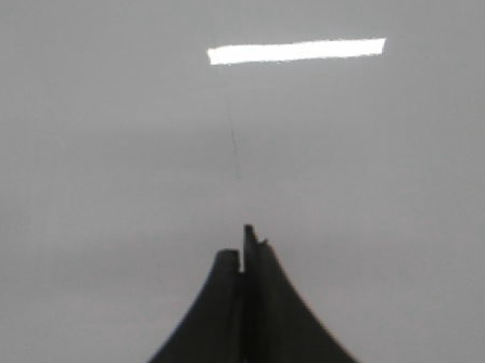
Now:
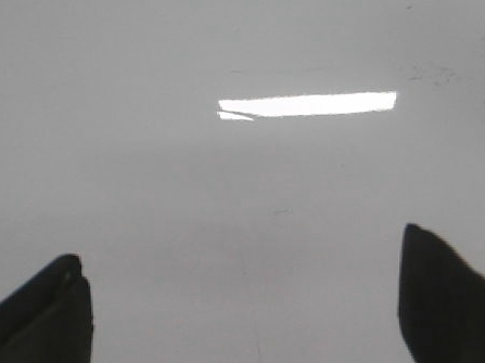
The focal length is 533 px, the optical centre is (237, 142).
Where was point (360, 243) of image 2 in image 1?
[354, 3]
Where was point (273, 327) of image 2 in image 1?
[249, 111]
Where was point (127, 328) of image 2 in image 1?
[71, 118]
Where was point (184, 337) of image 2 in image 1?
[142, 127]
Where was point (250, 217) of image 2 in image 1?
out of view
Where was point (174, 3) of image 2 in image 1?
out of view
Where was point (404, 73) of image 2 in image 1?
out of view
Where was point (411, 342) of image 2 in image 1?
on the gripper
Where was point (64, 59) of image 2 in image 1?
out of view
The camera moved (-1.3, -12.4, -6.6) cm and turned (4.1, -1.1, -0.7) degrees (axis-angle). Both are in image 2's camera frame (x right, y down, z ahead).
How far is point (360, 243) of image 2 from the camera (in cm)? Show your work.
In image 1: (354, 3)
Lens distortion: small
Corrected for the turn = (354, 3) rotated by (-4.1, 1.1, 0.7) degrees = (364, 44)
Shift in y = 44 - 243 = -199 px
Pixels from centre = 44 - 142 = -98 px
Depth = (focal length × move down - pixels from centre × move ahead) / shift = (533 × (-12.4) - (-98) × (-6.6)) / (-199) = (-6609.2 - 646.8) / (-199) = -7256 / (-199) = 36.5 cm
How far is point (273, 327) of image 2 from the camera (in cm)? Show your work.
In image 1: (249, 111)
Lens distortion: small
Corrected for the turn = (249, 111) rotated by (-4.1, 1.1, 0.7) degrees = (259, 149)
Shift in y = 149 - 327 = -178 px
Pixels from centre = 149 - 142 = 7 px
Depth = (focal length × move down - pixels from centre × move ahead) / shift = (533 × (-12.4) - 7 × (-6.6)) / (-178) = (-6609.2 - (-46.2)) / (-178) = -6563 / (-178) = 36.9 cm
